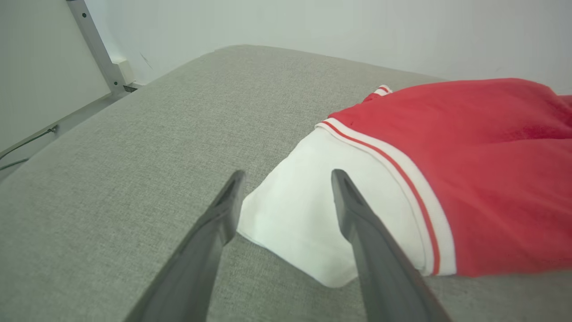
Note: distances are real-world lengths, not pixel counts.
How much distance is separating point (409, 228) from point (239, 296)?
4.25 inches

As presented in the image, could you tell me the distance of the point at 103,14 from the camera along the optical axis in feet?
2.207

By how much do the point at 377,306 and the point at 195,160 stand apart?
17.0cm

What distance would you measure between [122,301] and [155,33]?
801mm

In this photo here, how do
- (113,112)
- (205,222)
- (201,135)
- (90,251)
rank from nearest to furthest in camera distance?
(205,222), (90,251), (201,135), (113,112)

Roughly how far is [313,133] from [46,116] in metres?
0.859

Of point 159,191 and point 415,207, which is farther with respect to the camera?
point 159,191

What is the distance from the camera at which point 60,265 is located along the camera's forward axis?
0.450 ft

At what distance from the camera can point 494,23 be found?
412 millimetres

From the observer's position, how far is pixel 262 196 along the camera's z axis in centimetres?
16.1

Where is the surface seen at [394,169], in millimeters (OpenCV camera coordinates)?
(74, -1, 149)

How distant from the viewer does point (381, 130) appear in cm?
18.1

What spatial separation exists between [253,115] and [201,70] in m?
0.150

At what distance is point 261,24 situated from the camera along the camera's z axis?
556 millimetres

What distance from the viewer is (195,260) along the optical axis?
0.215ft

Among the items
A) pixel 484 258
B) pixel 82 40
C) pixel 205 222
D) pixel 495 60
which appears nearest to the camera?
pixel 205 222

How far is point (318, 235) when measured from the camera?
138 mm

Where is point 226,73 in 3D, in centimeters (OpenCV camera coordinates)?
(-8.3, -13.7, 30.3)

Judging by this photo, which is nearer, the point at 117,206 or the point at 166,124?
the point at 117,206

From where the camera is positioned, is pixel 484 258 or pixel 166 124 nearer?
pixel 484 258

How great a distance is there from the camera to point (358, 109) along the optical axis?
7.99 inches

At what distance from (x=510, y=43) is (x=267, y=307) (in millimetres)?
661

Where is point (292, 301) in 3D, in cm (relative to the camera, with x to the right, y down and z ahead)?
(0.4, 7.6, 12.5)
